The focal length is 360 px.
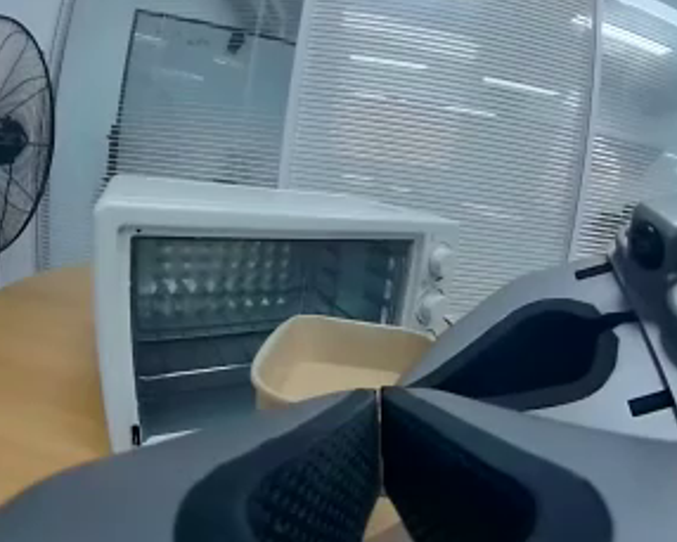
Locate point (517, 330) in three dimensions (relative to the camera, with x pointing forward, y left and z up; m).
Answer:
(0.140, -0.074, -0.027)

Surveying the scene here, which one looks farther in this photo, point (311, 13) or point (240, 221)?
point (311, 13)

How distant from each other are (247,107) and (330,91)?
0.344m

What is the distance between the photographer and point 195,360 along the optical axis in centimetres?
47.3

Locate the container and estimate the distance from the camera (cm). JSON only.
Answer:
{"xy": [327, 356], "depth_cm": 29.5}

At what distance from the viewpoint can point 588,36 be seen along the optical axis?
94.8 cm

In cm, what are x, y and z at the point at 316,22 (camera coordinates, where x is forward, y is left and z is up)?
(101.8, 8.9, 82.9)

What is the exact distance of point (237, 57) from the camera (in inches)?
46.25

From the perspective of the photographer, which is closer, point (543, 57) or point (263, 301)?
point (263, 301)

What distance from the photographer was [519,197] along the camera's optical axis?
113.7 cm

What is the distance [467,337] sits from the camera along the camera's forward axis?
0.491ft

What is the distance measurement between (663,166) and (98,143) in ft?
8.173

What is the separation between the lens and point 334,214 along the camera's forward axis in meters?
0.379

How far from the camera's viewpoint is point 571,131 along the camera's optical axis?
1056mm

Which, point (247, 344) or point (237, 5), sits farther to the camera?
point (237, 5)

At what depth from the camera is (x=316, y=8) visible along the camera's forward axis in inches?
39.50

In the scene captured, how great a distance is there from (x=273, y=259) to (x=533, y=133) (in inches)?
40.23

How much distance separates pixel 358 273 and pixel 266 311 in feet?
0.635
